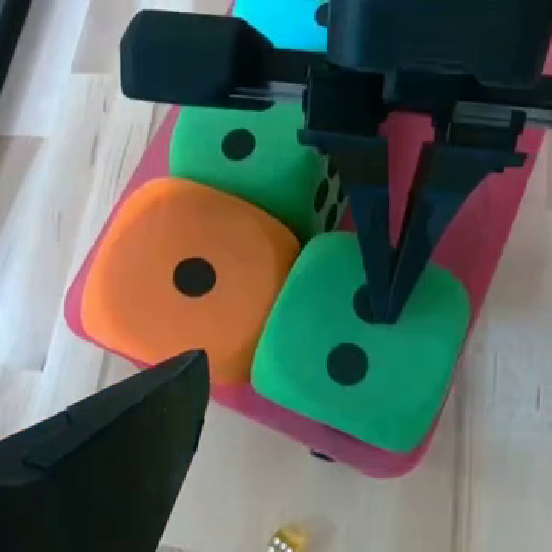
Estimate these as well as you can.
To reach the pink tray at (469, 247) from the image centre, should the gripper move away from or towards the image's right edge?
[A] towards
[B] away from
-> [A]
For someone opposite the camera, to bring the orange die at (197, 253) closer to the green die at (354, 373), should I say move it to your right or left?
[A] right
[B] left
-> [B]
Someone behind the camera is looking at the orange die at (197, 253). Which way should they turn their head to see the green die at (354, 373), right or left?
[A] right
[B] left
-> [A]
